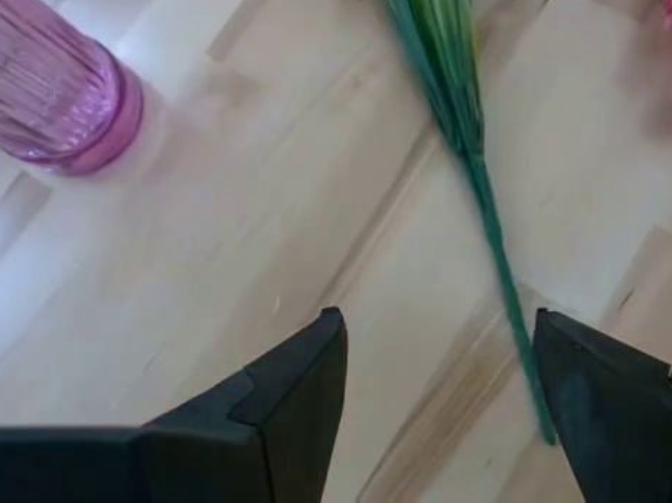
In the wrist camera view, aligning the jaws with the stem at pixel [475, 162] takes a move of 20 mm right and 23 mm up.
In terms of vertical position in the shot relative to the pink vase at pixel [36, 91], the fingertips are further down.
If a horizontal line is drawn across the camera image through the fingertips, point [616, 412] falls below it.
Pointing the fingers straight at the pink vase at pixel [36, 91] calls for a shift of 150 mm left and 51 mm up.
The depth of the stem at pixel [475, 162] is 193 mm.
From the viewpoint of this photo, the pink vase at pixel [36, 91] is 177 mm away.
